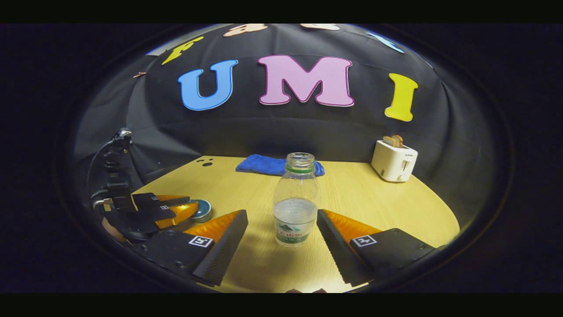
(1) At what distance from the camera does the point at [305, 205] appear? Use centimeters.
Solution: 18.2
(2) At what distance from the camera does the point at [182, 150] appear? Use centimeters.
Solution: 73.6
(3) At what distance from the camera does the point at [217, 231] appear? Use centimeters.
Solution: 9.7
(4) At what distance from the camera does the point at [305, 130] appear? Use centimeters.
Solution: 63.6
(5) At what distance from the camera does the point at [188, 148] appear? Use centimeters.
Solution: 75.2
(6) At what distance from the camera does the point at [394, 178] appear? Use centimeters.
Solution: 45.9
